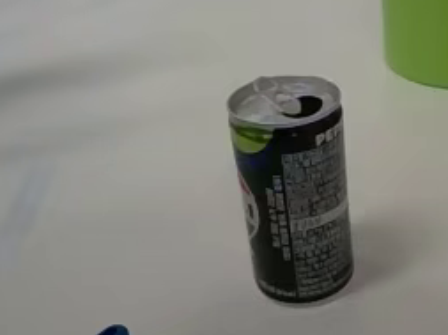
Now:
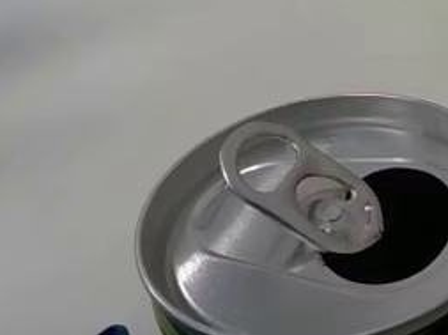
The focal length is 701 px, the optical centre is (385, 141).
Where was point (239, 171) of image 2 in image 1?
[258, 90]
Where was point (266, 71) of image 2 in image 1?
hidden
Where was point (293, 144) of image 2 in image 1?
[275, 85]
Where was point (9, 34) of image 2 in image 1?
[87, 65]
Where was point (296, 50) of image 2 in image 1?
hidden
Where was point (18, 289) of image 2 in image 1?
[121, 189]
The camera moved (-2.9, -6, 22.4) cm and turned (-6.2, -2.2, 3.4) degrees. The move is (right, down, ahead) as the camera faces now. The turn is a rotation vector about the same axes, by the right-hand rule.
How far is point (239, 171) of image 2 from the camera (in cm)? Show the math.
In image 1: (258, 90)
Lens distortion: small
With the camera's turn undone = (258, 90) rotated by (6.2, 2.2, -3.4) degrees = (279, 20)
Shift in y = 20 - 171 = -151 px
Pixels from centre = 20 - 141 = -121 px
Depth = (focal length * move down - pixels from centre * move ahead) / shift = (701 * (-6) - (-121) * 22.4) / (-151) = (-4206 - (-2710.4)) / (-151) = -1495.6 / (-151) = 9.9 cm
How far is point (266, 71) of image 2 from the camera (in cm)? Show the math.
In image 1: hidden, so can't triangulate
Estimated depth ≈ 34.9 cm
